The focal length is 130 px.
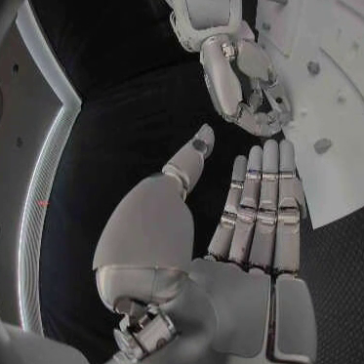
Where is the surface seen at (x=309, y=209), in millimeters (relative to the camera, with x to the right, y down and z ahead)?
(206, 36, 150)

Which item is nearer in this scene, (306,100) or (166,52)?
(306,100)

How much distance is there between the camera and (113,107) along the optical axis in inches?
47.31

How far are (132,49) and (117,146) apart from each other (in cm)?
88.9

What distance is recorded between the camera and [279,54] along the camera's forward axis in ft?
0.558

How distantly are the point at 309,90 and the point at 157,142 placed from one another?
0.847m

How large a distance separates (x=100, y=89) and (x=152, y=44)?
806 millimetres

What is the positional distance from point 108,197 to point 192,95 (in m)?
0.882

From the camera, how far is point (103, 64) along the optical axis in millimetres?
1159

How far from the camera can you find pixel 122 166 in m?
0.885

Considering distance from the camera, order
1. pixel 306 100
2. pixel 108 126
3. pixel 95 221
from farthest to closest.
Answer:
1. pixel 108 126
2. pixel 95 221
3. pixel 306 100

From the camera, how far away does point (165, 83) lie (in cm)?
115.0

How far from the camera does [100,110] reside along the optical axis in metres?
1.261

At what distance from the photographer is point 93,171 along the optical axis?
949 millimetres

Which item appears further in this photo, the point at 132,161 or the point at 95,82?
the point at 95,82

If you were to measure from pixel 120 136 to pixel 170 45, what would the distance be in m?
0.903

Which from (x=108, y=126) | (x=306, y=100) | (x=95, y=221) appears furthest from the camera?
(x=108, y=126)

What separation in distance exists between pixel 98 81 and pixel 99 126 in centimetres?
59.6

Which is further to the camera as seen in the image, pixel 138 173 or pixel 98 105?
pixel 98 105

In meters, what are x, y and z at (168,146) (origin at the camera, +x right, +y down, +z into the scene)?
(-0.090, -0.182, 0.854)

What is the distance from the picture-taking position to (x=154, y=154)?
0.855 metres

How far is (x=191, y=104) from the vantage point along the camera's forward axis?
960 millimetres

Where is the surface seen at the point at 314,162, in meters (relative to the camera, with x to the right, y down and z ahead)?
(0.202, -0.026, 0.140)
